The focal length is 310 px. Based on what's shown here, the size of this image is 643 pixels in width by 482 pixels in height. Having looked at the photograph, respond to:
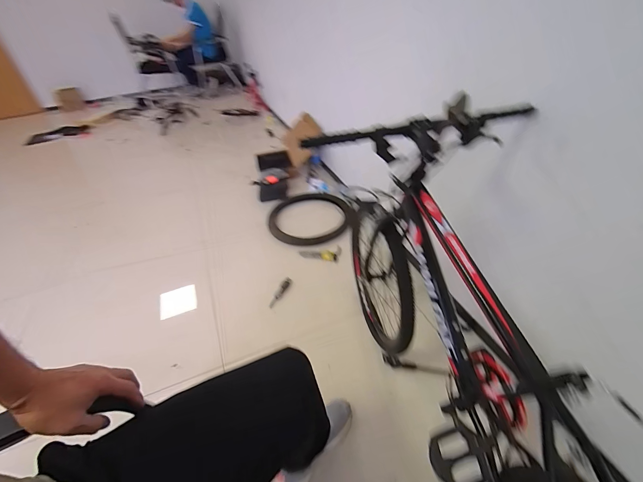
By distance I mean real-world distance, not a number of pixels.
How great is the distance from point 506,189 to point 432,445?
0.67 metres

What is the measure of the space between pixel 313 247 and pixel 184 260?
0.68 metres

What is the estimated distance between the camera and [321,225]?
5.234ft

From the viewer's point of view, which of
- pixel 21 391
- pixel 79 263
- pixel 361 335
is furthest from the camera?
pixel 79 263

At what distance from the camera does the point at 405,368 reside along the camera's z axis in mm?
1046

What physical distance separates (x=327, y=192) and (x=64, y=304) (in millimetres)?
1416

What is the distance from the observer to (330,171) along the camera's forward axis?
2061mm

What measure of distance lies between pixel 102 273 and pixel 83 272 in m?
0.09

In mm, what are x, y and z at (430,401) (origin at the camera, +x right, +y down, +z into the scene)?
(332, 489, 930)

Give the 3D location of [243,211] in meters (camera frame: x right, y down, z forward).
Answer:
(-0.461, -0.175, 1.814)

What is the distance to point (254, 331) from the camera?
1394 mm

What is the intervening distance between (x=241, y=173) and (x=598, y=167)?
203.4 cm

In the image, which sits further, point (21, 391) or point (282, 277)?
point (282, 277)

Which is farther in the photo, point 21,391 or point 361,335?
point 361,335

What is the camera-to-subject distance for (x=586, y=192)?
77.9cm

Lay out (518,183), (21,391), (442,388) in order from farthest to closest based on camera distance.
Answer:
1. (442,388)
2. (518,183)
3. (21,391)

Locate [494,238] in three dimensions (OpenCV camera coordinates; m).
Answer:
(0.519, -0.006, 0.919)

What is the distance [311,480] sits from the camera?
82.7cm

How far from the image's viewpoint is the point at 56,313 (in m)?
1.39

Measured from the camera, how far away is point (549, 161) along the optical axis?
776 millimetres

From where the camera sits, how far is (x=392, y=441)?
855mm

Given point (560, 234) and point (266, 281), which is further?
point (266, 281)

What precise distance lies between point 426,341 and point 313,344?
41.4 cm
